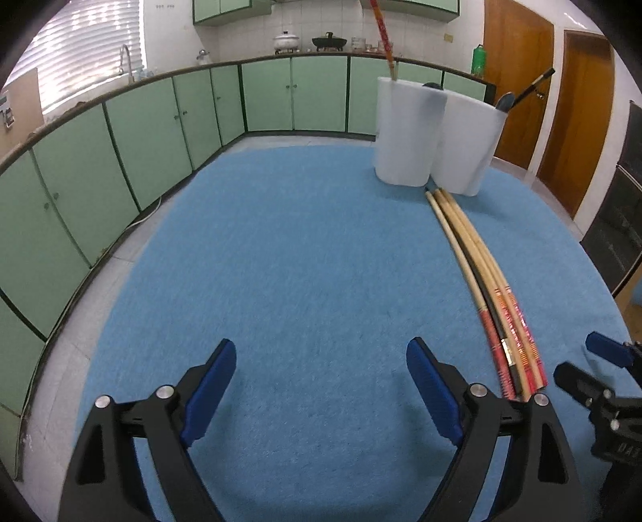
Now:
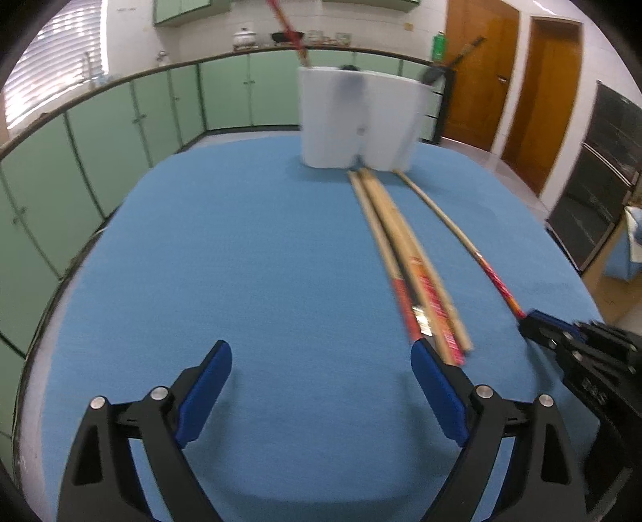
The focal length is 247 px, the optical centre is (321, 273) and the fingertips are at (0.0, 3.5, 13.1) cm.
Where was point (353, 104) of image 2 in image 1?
[434, 123]
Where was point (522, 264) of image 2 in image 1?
[572, 295]
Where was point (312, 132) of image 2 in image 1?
[391, 147]
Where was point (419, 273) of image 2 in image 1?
[502, 304]
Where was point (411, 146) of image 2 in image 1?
[483, 171]
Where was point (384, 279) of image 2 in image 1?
[470, 309]
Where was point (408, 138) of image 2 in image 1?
[481, 162]
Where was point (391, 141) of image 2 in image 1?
[465, 164]
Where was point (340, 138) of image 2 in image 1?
[419, 156]
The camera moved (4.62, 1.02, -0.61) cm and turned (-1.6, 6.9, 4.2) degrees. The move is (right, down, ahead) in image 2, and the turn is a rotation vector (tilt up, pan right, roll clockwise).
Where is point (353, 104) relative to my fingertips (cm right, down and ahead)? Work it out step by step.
Same point in image 1: (434, 123)
Lens distortion: too large to triangulate
Estimated depth ≈ 21.4 cm
Right of the camera ≈ 3.4 cm
Down from the camera ≈ -17.7 cm
Offset = (right, down, depth) − fingertips = (3.4, -17.7, 21.4) − (0.0, 3.5, 13.1) = (3.4, -21.2, 8.3) cm
Is that point where the fingertips would close? no
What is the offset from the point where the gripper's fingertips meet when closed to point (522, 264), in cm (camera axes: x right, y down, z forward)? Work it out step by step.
Same point in image 1: (572, 295)
Lens distortion: too large to triangulate
Estimated depth ≈ 19.2 cm
Right of the camera ≈ 20.8 cm
Down from the camera ≈ -1.0 cm
Offset = (right, down, depth) − fingertips = (20.8, -1.0, 19.2) − (0.0, 3.5, 13.1) = (20.8, -4.5, 6.1) cm
Is that point where the fingertips would close? no
